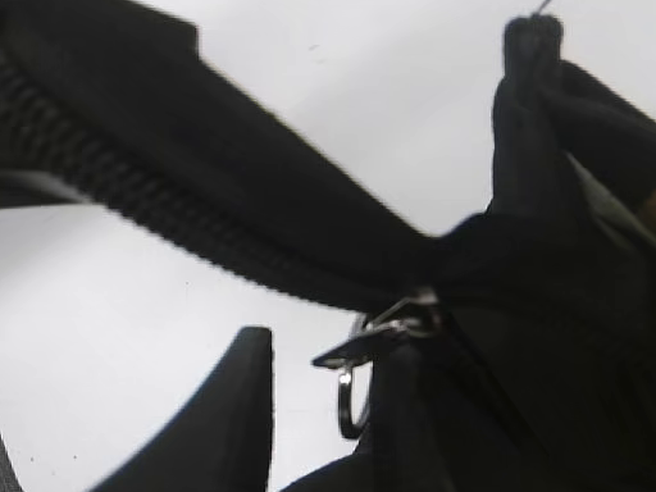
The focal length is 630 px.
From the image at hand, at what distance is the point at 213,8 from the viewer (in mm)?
379

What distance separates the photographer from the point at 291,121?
34.3 cm

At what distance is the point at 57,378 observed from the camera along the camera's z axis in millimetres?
355

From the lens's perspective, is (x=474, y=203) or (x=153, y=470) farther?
(x=474, y=203)

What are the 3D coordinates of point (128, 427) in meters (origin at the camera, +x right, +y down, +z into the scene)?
(-0.104, 0.095, 0.331)

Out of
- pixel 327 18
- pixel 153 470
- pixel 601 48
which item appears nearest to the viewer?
pixel 153 470

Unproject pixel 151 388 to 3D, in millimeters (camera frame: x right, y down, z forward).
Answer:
(-93, 75, 332)

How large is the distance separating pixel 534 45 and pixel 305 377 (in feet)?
0.752

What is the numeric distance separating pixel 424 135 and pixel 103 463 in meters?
0.238

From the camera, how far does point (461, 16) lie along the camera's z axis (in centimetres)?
32.3

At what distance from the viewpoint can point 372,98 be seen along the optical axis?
1.078 ft

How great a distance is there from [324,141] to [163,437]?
264 mm

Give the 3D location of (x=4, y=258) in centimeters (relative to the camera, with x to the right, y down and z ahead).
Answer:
(-19.7, 0.7, 38.7)

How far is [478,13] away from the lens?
0.321 meters

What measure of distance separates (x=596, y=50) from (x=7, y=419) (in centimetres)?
36.7

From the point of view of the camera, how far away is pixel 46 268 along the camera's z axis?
1.229 ft

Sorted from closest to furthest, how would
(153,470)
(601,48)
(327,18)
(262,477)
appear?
(153,470) → (262,477) → (601,48) → (327,18)

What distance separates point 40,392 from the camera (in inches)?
14.03

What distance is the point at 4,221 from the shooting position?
0.394 meters

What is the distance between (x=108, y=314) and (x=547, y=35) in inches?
12.04

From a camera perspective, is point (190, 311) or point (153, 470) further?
point (190, 311)

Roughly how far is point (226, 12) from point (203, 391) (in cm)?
32.7
